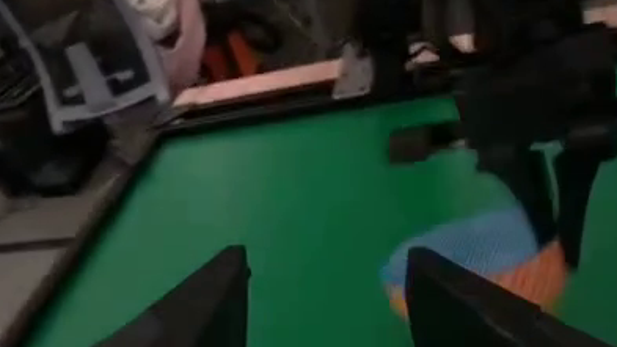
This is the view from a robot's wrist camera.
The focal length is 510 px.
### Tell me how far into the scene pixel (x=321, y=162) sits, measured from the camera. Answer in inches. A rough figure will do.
25in.

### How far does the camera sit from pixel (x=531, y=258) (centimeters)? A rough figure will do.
31cm.

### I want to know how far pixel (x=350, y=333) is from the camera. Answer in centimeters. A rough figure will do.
42cm.

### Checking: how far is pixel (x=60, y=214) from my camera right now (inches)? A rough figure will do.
102in.

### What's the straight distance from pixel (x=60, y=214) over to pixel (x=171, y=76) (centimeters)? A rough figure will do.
108cm.

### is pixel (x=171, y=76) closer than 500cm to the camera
Yes.

